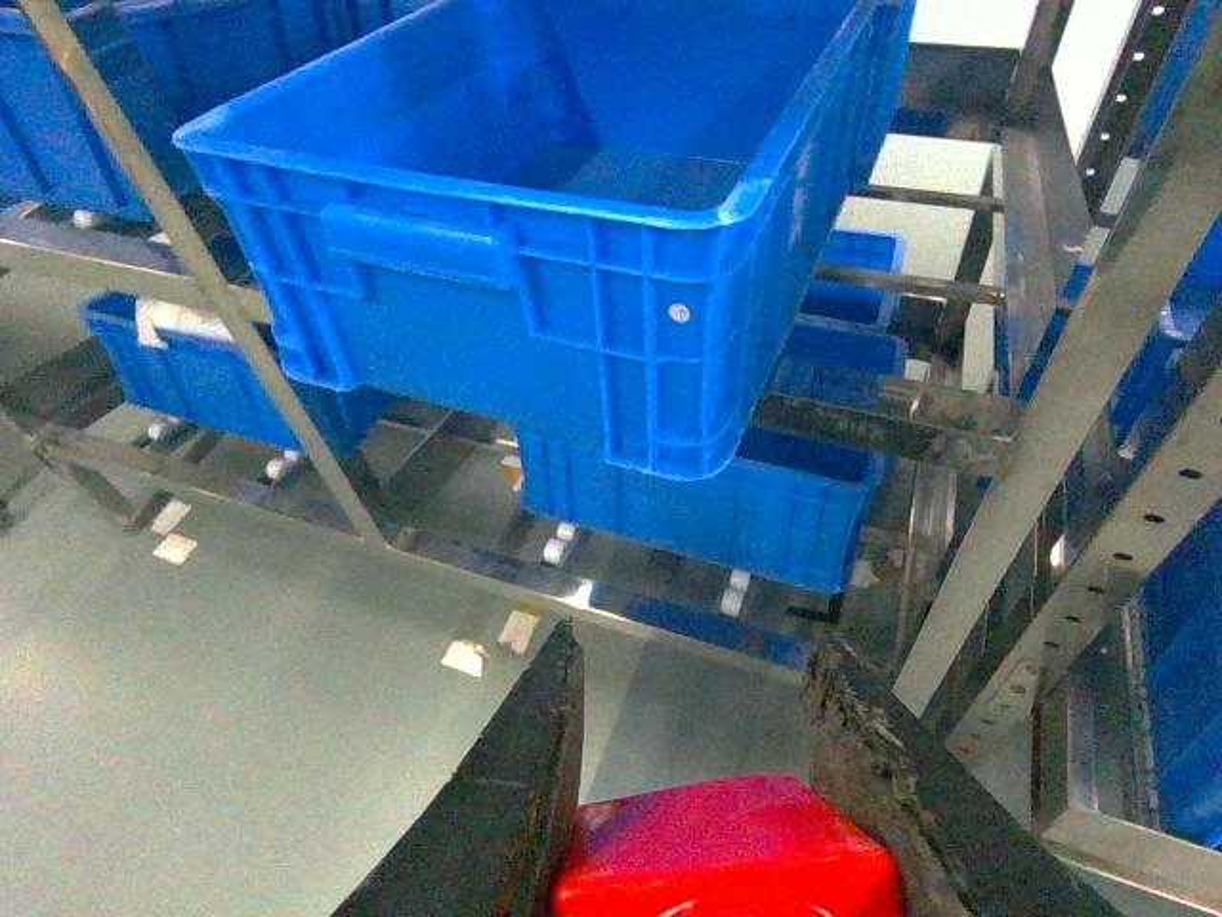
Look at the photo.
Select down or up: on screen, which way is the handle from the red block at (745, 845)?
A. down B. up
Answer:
B.
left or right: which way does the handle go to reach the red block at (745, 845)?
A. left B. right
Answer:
B.
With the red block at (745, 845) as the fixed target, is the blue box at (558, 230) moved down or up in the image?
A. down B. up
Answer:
A.
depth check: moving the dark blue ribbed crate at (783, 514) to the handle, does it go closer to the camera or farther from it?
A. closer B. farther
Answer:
A.
